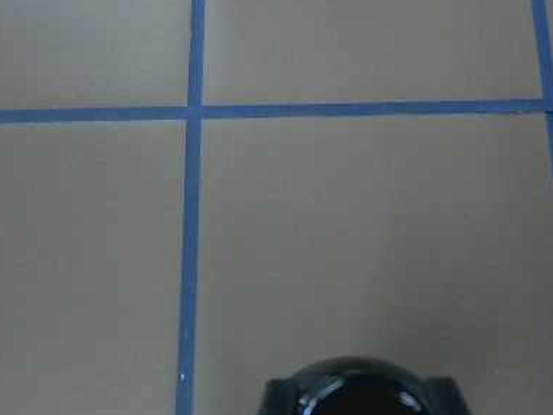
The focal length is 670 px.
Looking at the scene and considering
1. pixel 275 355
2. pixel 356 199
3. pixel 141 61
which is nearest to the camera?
pixel 275 355

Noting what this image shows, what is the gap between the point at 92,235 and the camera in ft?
1.42

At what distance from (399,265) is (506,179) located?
9.3cm

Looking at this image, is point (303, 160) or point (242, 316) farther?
point (303, 160)

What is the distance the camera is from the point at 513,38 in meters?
0.46

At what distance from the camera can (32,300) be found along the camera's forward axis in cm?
42.1

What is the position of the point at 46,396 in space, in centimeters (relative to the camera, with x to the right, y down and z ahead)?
(-13.5, 11.1, 40.4)

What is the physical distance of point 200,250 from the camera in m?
0.43

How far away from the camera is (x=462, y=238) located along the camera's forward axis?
42.1 centimetres

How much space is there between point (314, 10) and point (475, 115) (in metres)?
0.14

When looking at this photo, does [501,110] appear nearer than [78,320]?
No

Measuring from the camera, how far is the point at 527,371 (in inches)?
15.60

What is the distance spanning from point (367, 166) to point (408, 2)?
5.14 inches

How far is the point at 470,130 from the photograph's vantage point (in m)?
0.44

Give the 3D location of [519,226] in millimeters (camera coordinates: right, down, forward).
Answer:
(156, 13, 421)

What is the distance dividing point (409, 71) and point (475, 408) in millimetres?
223

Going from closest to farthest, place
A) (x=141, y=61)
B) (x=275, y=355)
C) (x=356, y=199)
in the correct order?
(x=275, y=355) → (x=356, y=199) → (x=141, y=61)

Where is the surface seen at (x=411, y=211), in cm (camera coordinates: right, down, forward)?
(8.7, 0.2, 42.7)

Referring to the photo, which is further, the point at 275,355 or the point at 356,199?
the point at 356,199

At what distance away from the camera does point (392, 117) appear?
0.45 metres

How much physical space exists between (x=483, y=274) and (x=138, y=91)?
0.849ft

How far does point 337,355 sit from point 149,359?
0.371 ft

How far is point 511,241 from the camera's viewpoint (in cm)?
41.9
